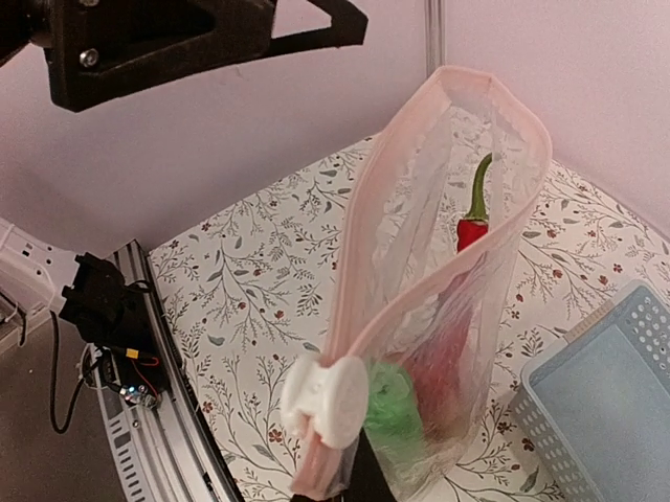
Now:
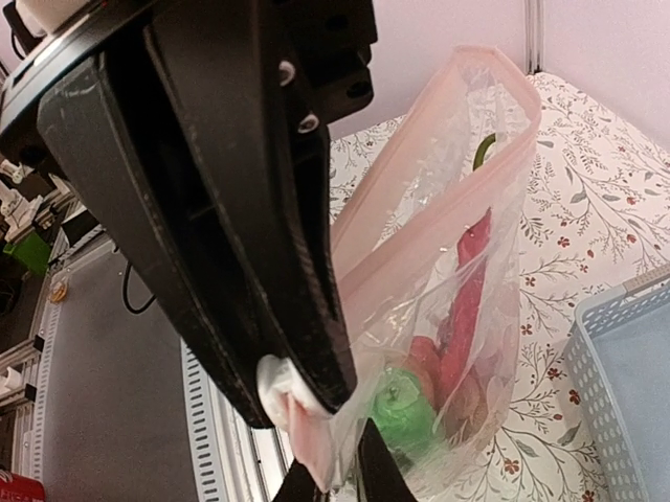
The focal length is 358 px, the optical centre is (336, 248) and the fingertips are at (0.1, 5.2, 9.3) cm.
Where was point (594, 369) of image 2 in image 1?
[537, 412]
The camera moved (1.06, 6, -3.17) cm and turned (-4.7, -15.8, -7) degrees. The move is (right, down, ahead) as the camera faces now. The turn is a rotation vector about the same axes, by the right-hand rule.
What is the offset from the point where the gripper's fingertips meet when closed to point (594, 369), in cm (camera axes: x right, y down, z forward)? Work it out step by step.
Same point in image 1: (537, 412)
Lens distortion: too large to triangulate
Depth by eye ≈ 23.6 cm
Right of the camera ≈ 21.9 cm
Down from the camera ≈ 10.3 cm
Offset = (right, down, depth) - fingertips = (21.9, 10.3, 23.6) - (0.1, 5.2, 9.3) = (21.8, 5.1, 14.3) cm
Between the fingers? no
